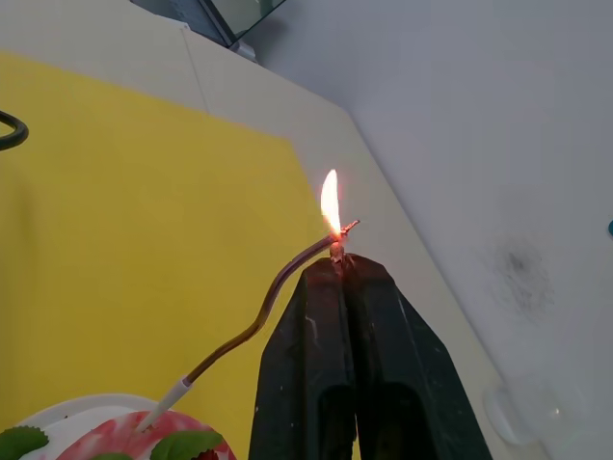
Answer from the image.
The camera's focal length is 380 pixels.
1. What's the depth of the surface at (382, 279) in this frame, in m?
Estimated at 0.079 m.
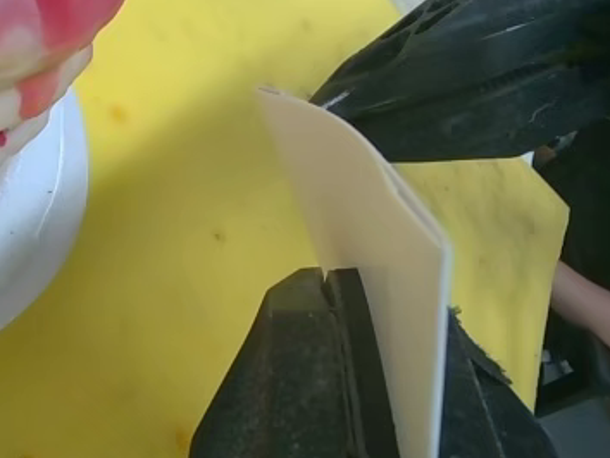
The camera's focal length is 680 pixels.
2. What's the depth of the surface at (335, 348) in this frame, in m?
Estimated at 0.062 m.
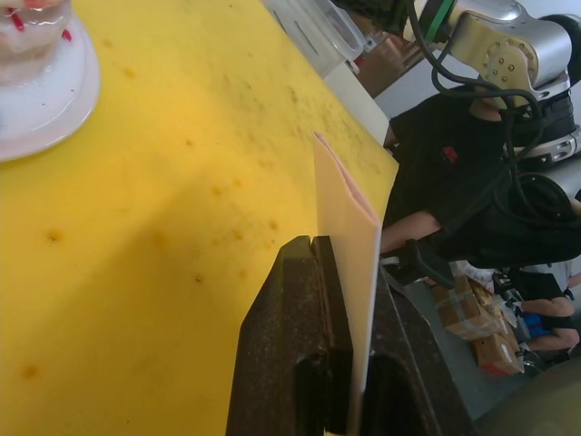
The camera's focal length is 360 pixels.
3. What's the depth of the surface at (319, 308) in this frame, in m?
Estimated at 0.059 m.
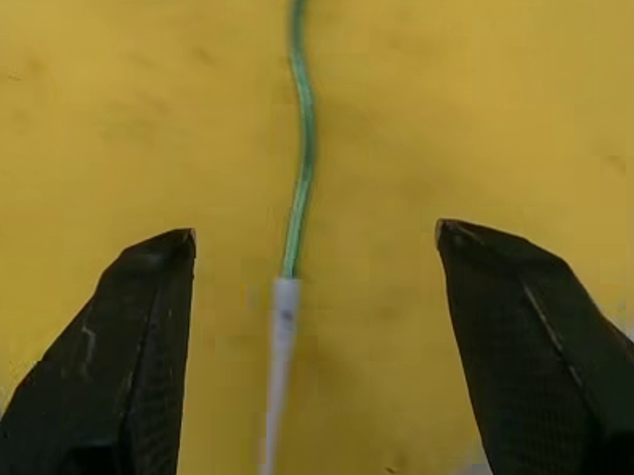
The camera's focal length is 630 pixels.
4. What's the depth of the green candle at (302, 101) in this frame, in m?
Estimated at 0.145 m.
